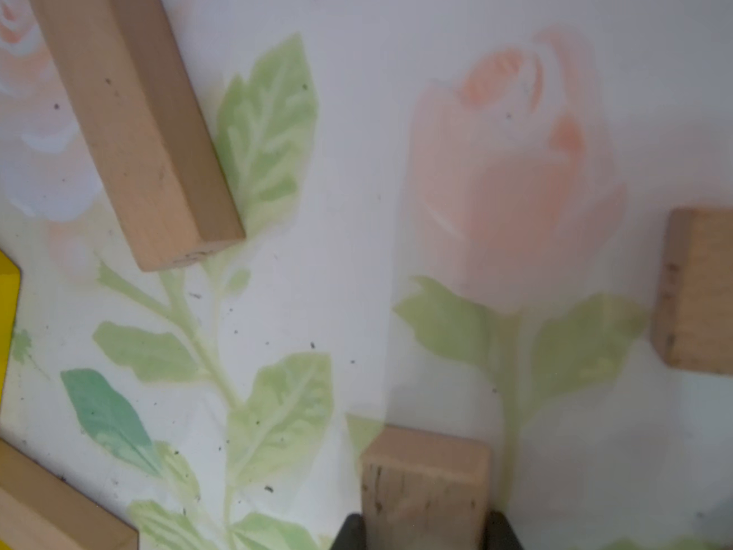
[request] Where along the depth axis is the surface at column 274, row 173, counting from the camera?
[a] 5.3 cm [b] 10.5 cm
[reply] [b] 10.5 cm
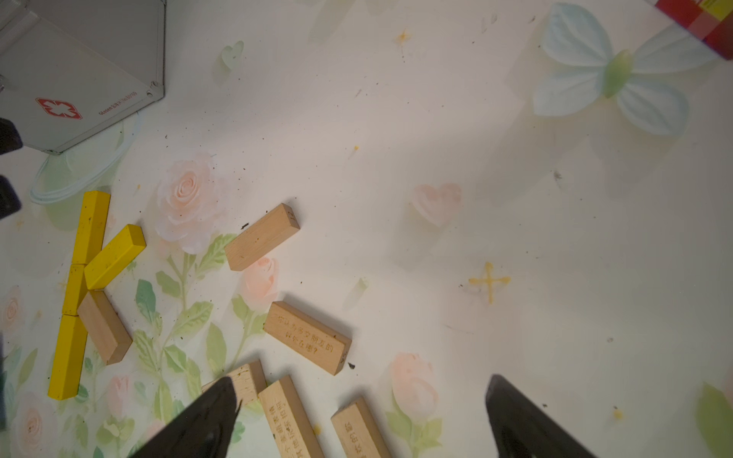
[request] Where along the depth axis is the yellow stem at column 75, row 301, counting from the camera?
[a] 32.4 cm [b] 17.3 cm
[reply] [a] 32.4 cm
